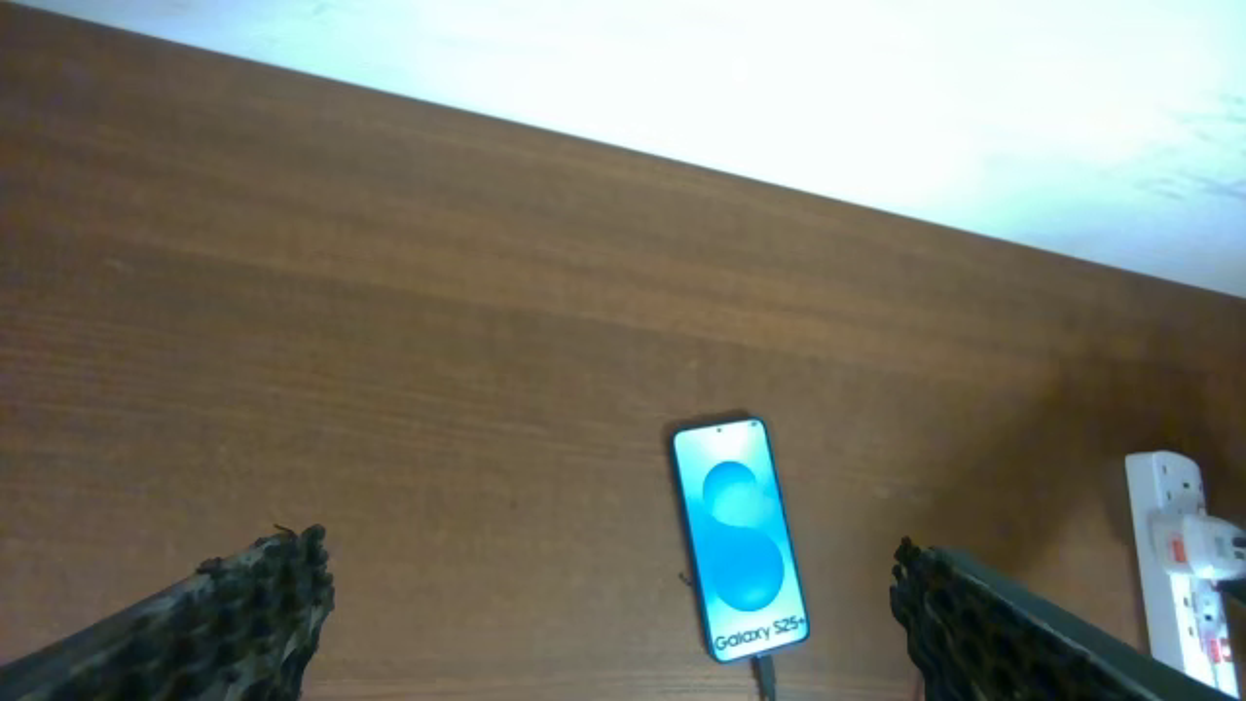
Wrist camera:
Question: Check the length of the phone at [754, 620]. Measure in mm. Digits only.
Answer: 157

